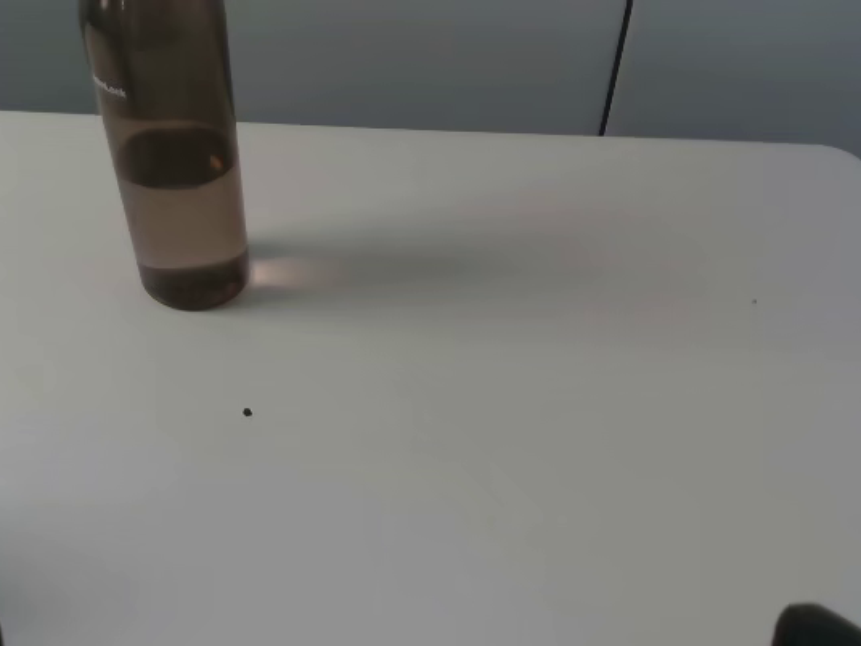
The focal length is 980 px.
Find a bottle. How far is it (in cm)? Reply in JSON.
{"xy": [156, 52], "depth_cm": 41.8}
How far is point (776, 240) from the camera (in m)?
0.581
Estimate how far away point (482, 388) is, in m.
0.488
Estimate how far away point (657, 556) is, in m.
0.420
